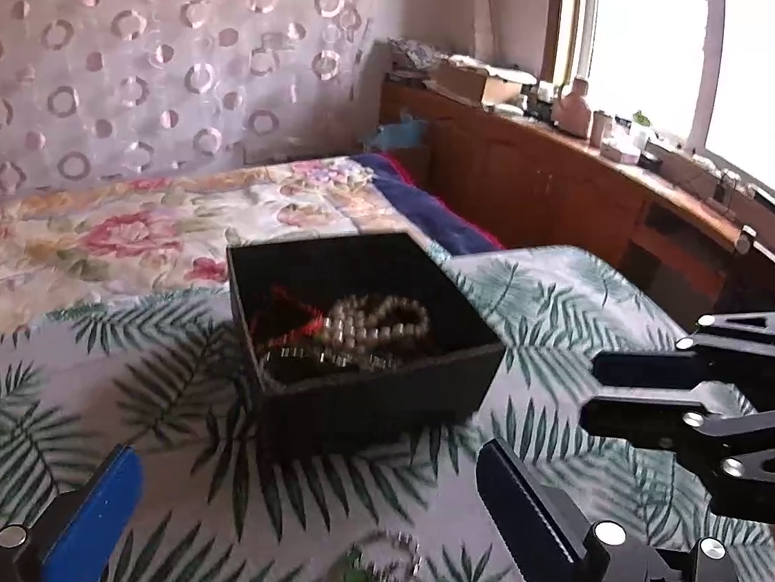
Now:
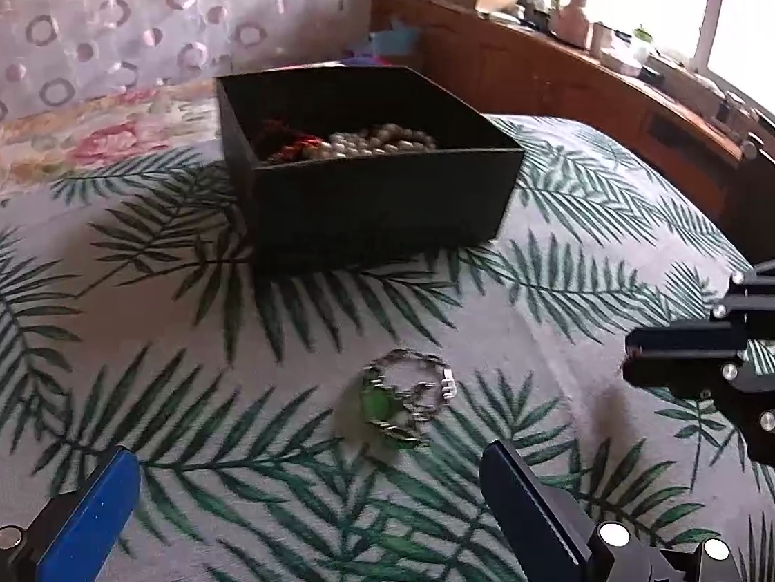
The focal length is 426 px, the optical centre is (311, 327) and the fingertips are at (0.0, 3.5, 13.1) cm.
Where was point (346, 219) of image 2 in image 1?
[340, 421]
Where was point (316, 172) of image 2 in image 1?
[314, 393]
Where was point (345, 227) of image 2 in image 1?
[338, 426]
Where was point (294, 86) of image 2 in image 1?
[300, 255]
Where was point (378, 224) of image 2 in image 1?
[369, 418]
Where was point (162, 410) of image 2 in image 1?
[183, 573]
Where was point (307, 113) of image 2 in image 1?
[311, 281]
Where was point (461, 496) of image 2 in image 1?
out of view
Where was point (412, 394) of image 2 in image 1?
[386, 570]
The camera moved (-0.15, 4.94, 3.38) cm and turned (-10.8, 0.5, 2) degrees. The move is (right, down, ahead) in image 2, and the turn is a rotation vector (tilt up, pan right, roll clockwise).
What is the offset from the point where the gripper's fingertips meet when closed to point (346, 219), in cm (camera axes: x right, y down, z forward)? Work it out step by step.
Same point in image 1: (340, 421)
Lens distortion: small
With the camera's turn undone = (340, 421) rotated by (10.8, -0.5, -2) degrees = (337, 338)
Disparity in y = 338 - 219 = 119 px
Pixels from centre = 338 - 327 = 11 px
Depth = (focal length * move down - pixels from centre * move ahead) / disparity = (426 * 4.94 - 11 * 3.38) / 119 = (2104.44 - 37.18) / 119 = 2067.26 / 119 = 17.4 cm
Right of the camera = (x - centre x) * depth / focal length = (346 - 311) * 17.4 / 426 = 1.4 cm
Down from the camera = (y - centre y) * depth / focal length = (219 - 327) * 17.4 / 426 = -4.4 cm
Offset = (right, down, depth) - fingertips = (1.4, -4.4, 17.4) - (0.0, 3.5, 13.1) = (1.4, -7.9, 4.3) cm
Between the fingers? no
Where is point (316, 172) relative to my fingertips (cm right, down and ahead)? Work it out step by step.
Same point in image 1: (314, 393)
Lens distortion: small
With the camera's turn undone = (314, 393) rotated by (10.8, -0.5, -2) degrees = (311, 312)
Disparity in y = 312 - 172 = 140 px
Pixels from centre = 312 - 327 = -15 px
Depth = (focal length * move down - pixels from centre * move ahead) / disparity = (426 * 4.94 - (-15) * 3.38) / 140 = (2104.44 - (-50.7)) / 140 = 2155.14 / 140 = 15.4 cm
Right of the camera ≈ 0.2 cm
Down from the camera ≈ -5.9 cm
Offset = (right, down, depth) - fingertips = (0.2, -5.9, 15.4) - (0.0, 3.5, 13.1) = (0.2, -9.4, 2.3) cm
Between the fingers? no
